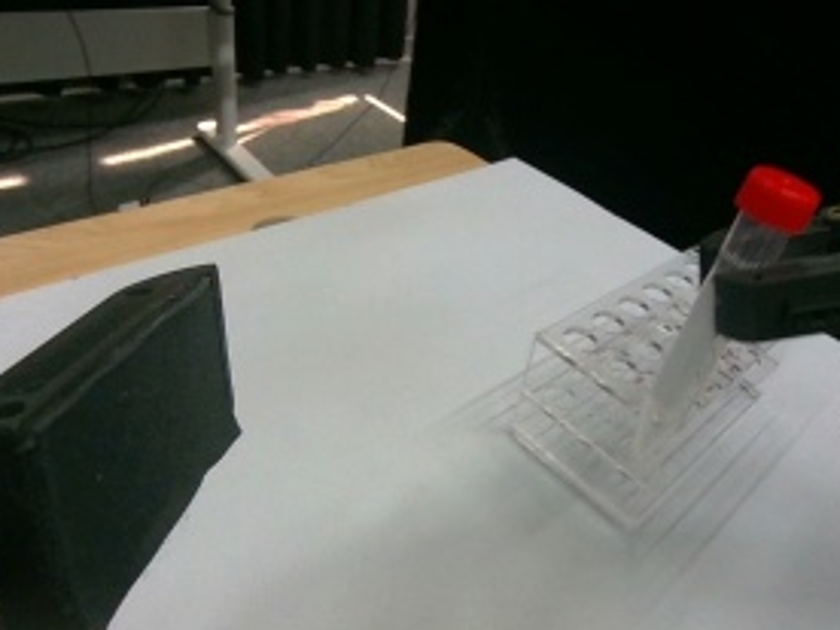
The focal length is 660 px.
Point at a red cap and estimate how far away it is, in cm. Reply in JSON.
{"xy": [777, 199], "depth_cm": 18.5}
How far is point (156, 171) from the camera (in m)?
1.707
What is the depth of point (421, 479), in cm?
32.5
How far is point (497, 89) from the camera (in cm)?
151.3
